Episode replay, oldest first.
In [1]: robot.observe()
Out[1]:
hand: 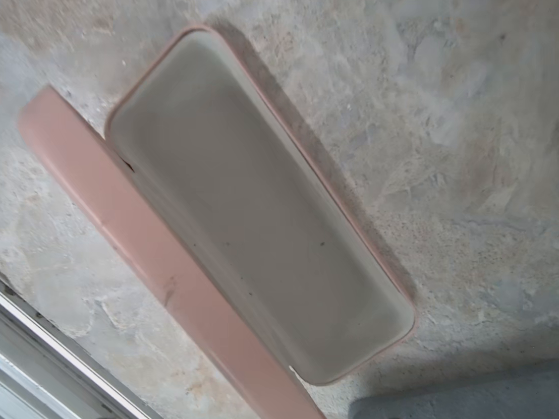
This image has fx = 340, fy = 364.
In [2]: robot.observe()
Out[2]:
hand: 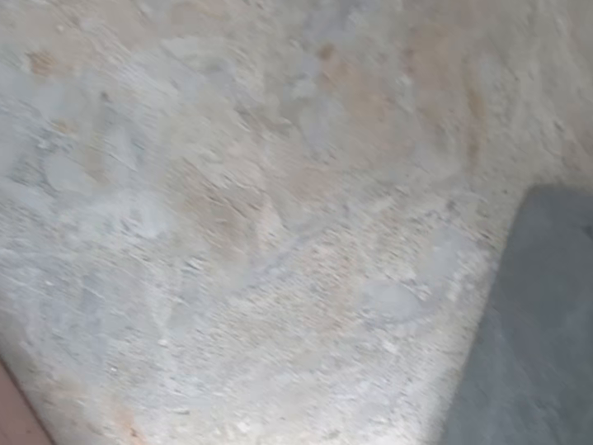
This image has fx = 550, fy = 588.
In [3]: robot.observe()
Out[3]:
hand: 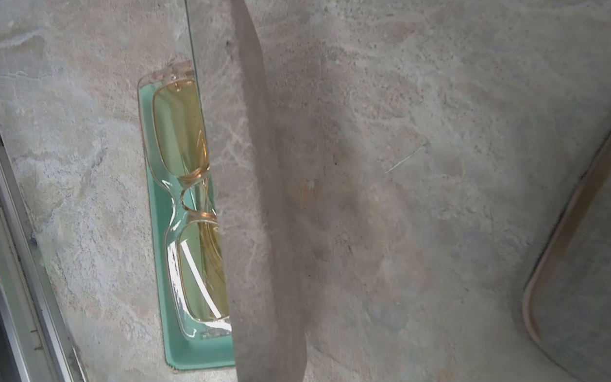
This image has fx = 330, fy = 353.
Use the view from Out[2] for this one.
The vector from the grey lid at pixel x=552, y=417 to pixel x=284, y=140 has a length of 125 mm.
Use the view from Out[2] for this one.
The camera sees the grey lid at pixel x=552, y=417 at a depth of 120 mm.
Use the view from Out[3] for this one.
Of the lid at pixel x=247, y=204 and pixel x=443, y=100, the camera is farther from pixel x=443, y=100.
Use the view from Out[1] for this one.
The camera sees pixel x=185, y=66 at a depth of 157 mm.
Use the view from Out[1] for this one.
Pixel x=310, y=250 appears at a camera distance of 181 mm.
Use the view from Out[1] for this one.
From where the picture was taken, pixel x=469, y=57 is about 163 mm away.
